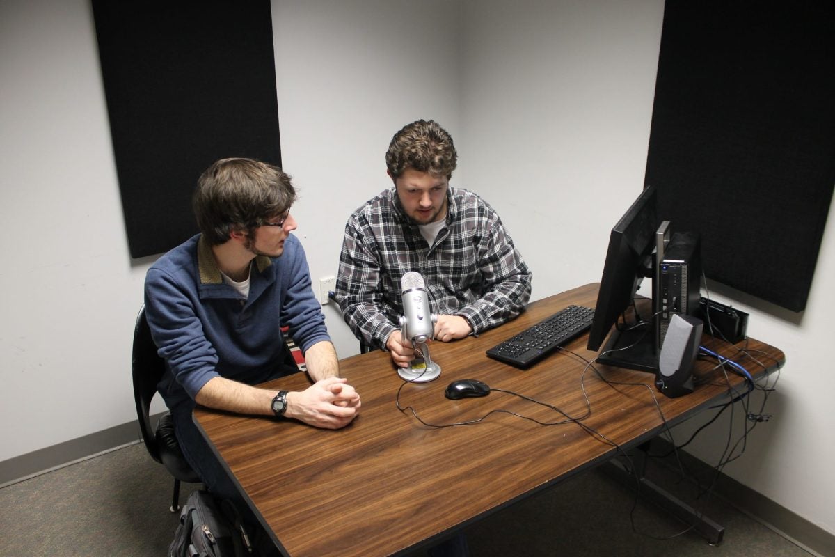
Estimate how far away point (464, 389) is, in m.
1.531
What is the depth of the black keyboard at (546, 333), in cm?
181.2
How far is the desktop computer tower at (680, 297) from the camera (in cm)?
162.5
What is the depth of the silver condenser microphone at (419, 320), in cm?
153.0
